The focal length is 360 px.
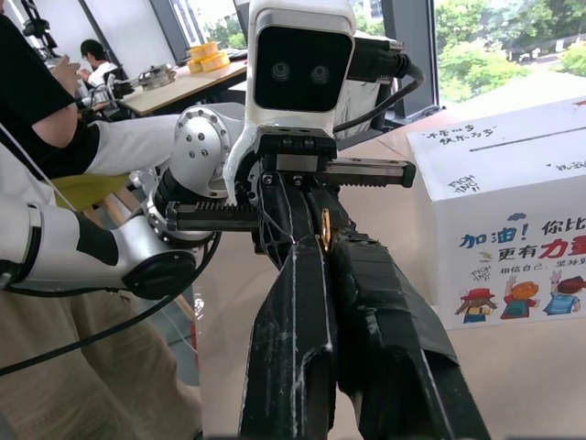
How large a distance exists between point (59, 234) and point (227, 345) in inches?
7.87

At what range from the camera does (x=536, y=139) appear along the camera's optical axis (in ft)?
0.940

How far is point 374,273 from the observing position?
70 mm

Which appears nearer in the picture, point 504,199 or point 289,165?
point 289,165

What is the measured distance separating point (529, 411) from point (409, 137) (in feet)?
0.800

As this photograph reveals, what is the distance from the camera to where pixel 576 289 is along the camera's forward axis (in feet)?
0.949

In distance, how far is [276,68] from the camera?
0.506 ft

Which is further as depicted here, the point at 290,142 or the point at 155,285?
the point at 155,285

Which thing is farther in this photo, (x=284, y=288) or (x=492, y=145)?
(x=492, y=145)

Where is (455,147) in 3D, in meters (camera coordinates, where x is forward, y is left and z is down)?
(0.314, -0.146, -0.056)

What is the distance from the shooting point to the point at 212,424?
1.047 ft

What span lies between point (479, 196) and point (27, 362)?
1.213 ft

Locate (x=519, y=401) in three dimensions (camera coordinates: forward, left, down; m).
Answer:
(0.265, -0.173, 0.143)

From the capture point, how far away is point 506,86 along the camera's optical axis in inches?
25.53

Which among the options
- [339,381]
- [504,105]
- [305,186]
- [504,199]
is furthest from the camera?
[504,105]

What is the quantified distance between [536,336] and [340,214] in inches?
10.92

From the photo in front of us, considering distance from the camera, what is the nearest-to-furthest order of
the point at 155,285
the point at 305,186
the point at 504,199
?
the point at 305,186, the point at 504,199, the point at 155,285

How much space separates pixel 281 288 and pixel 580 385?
0.314 meters

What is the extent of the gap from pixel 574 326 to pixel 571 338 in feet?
0.042

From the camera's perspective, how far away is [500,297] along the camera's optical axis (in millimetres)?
305

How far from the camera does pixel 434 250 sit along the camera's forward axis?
1.000 ft

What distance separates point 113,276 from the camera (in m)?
0.317

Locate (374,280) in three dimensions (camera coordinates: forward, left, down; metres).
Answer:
(0.067, -0.016, 0.013)
